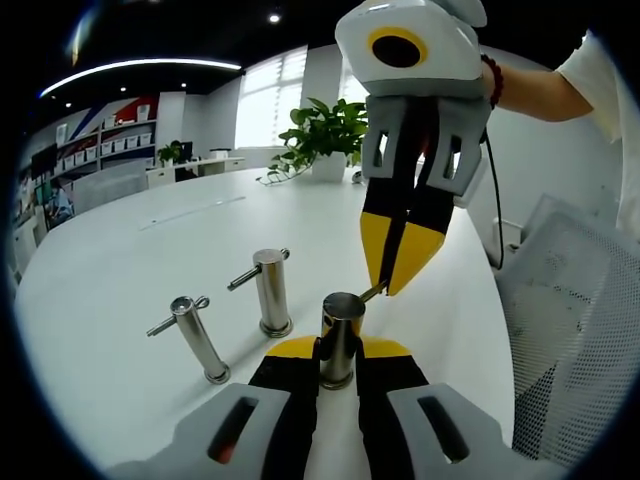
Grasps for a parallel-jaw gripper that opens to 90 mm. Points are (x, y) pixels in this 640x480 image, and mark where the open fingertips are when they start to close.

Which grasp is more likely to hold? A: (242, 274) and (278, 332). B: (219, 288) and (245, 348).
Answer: A

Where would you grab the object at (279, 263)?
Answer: [[234, 299], [304, 294]]

